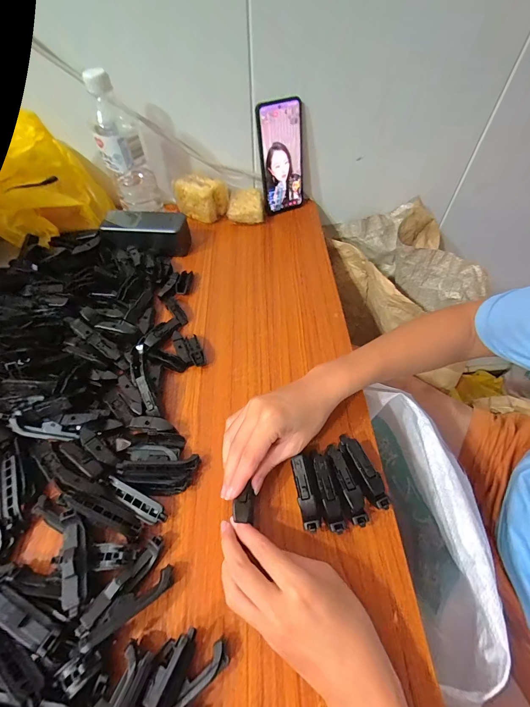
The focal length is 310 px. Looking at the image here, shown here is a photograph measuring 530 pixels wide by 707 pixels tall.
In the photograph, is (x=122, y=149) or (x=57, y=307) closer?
(x=57, y=307)

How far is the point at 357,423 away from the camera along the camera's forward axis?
0.34 meters

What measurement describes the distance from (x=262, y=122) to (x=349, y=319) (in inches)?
14.90

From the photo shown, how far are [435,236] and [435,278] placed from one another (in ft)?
0.40

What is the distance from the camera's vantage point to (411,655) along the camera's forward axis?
0.23 metres

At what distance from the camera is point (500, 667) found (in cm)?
26.2

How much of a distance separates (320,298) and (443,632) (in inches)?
16.41

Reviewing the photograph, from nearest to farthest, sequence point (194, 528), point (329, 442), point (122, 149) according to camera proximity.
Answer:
point (194, 528) < point (329, 442) < point (122, 149)

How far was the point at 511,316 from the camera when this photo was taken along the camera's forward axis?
281mm

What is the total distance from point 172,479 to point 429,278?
0.52m

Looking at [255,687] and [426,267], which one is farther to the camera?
[426,267]

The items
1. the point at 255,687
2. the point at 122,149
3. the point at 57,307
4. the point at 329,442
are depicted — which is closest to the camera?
the point at 255,687

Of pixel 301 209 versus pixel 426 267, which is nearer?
pixel 426 267

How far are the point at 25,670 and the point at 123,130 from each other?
2.090 ft

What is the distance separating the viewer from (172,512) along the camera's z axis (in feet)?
0.95

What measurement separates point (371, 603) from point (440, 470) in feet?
0.53

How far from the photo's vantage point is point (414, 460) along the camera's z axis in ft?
1.32

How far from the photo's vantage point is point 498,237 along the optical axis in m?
0.85

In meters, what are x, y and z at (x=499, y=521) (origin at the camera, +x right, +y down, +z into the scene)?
(0.319, 0.229, 0.418)

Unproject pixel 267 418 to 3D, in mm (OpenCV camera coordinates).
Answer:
(2, 55, 263)

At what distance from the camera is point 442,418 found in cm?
51.5

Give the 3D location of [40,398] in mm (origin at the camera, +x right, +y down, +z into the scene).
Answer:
(-247, 49, 338)

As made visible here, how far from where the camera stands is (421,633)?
0.790 ft
